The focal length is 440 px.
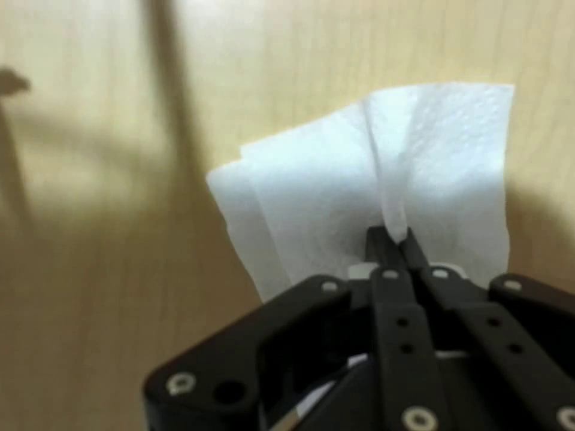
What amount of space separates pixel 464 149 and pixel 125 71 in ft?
0.424

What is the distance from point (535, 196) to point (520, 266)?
0.031 metres

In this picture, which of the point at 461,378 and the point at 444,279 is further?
the point at 444,279

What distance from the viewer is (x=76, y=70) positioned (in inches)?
6.36

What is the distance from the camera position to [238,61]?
6.39 inches

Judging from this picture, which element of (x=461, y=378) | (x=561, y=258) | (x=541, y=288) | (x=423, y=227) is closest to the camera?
(x=461, y=378)

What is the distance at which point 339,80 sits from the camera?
6.52 inches

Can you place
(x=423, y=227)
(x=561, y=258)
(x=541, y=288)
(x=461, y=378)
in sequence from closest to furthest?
(x=461, y=378) < (x=541, y=288) < (x=423, y=227) < (x=561, y=258)

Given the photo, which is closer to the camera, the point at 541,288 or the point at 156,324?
the point at 541,288

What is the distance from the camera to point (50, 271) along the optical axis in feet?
0.583

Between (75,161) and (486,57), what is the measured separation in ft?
0.527

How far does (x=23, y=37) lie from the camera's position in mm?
158

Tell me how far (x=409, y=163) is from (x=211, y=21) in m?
0.088

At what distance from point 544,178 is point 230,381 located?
158 millimetres

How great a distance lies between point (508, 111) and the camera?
166mm

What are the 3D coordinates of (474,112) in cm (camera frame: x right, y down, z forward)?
(7.2, -4.0, 16.5)

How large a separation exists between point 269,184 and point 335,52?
0.181ft

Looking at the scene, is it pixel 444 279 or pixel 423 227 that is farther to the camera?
pixel 423 227

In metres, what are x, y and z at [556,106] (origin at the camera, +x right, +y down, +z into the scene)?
(0.109, -0.044, 0.172)

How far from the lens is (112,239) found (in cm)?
17.6

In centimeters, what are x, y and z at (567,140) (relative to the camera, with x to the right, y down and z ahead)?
(11.6, -3.1, 17.5)

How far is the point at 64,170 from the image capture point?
169 mm

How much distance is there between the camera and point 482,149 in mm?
168
